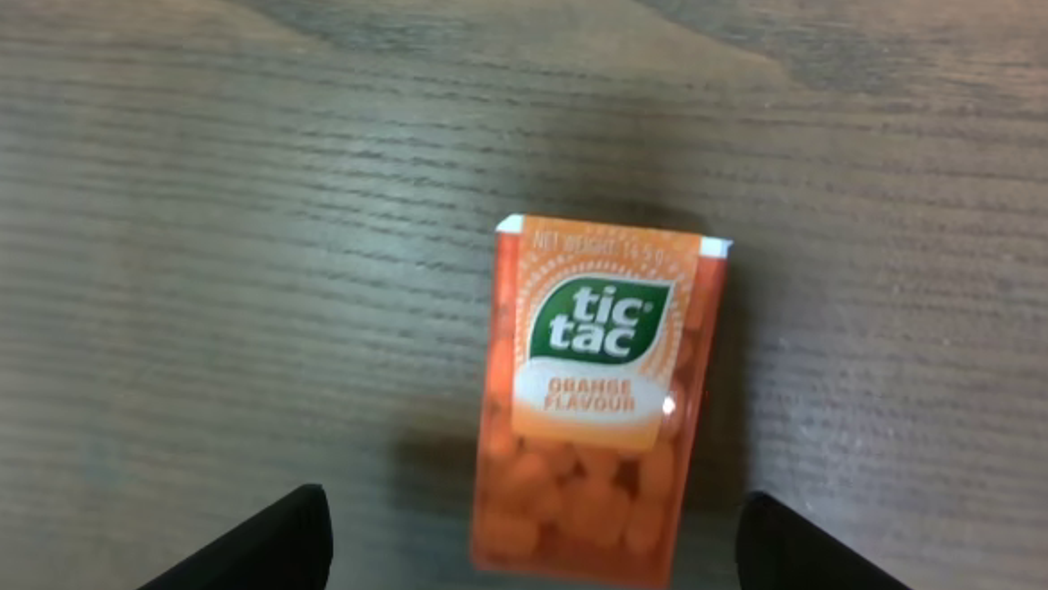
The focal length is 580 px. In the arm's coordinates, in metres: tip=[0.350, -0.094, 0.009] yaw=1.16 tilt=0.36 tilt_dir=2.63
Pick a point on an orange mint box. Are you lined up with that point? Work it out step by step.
Orange mint box: pixel (602, 411)
Going straight down, the gripper lands at: (523, 519)
Error right in the picture ~ 0.012 m
Error up in the picture ~ 0.020 m
Picture right, in the arm's axes = (cos(yaw), sin(yaw)) = (cos(1.16), sin(1.16)) = (0.399, 0.917)
Picture up, in the arm's axes = (-sin(yaw), cos(yaw)) = (-0.917, 0.399)
Move = error right * picture right + error up * picture up = 0.012 * (0.399, 0.917) + 0.020 * (-0.917, 0.399) = (-0.014, 0.019) m
Goal = tip + move = (0.350, -0.094) + (-0.014, 0.019) = (0.336, -0.075) m
Length of the move = sqrt((-0.014)**2 + 0.019**2) = 0.024 m
Lined up (within 0.02 m)? 0.024 >= 0.02, so no
